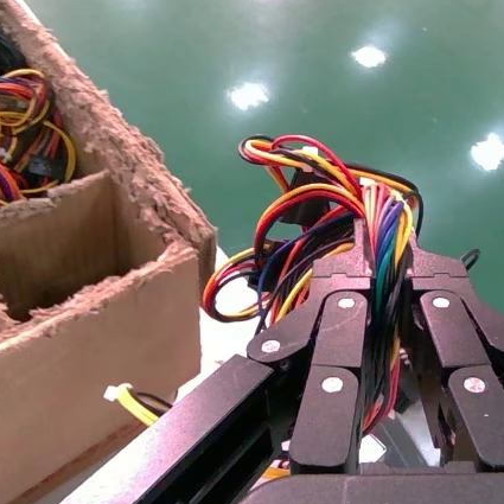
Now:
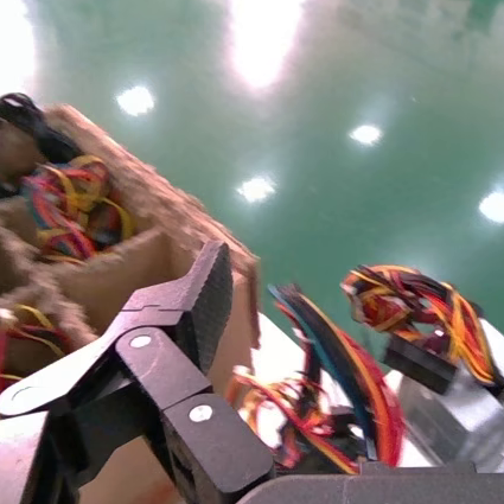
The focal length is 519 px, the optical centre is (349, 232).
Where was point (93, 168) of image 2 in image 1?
[30, 83]
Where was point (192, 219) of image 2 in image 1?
[145, 169]
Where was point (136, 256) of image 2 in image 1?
[72, 202]
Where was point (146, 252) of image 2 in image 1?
[85, 198]
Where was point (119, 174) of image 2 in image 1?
[64, 95]
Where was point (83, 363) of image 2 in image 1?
on the gripper
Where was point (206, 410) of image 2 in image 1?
on the gripper
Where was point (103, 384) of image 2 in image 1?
on the gripper
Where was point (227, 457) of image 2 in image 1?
on the gripper
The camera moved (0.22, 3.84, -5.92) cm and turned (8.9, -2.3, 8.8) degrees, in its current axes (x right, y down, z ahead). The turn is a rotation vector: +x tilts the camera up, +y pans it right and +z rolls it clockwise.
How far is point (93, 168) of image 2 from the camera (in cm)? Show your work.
Same point in image 1: (30, 83)
Lens distortion: small
Corrected for the turn = (30, 83) rotated by (-8.9, 2.3, -8.8) degrees = (53, 215)
Disparity in y = 215 - 168 = 47 px
Pixels from centre = 215 - 232 = -17 px
Depth = (focal length × move down - pixels from centre × move ahead) / disparity = (519 × 3.84 - (-17) × (-5.92)) / 47 = (1992.96 - 100.64) / 47 = 1892.32 / 47 = 40.3 cm
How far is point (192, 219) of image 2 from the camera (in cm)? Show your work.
Same point in image 1: (145, 169)
Lens distortion: small
Corrected for the turn = (145, 169) rotated by (-8.9, 2.3, -8.8) degrees = (168, 280)
Disparity in y = 280 - 219 = 61 px
Pixels from centre = 280 - 232 = 48 px
Depth = (focal length × move down - pixels from centre × move ahead) / disparity = (519 × 3.84 - 48 × (-5.92)) / 61 = (1992.96 - (-284.16)) / 61 = 2277.12 / 61 = 37.3 cm
